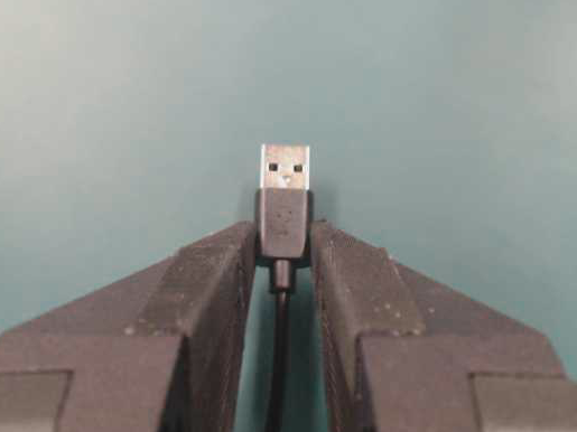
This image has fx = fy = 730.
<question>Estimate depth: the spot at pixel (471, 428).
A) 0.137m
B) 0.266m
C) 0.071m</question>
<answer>C)</answer>
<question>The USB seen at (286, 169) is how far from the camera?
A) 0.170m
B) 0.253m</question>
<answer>A)</answer>
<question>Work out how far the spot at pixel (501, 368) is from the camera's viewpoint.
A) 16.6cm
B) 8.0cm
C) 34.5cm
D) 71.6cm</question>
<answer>B)</answer>
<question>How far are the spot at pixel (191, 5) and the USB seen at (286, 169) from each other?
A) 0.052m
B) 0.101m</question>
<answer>A)</answer>
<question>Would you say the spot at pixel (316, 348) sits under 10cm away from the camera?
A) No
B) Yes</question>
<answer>A)</answer>
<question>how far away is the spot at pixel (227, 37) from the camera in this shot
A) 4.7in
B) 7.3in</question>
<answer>B)</answer>
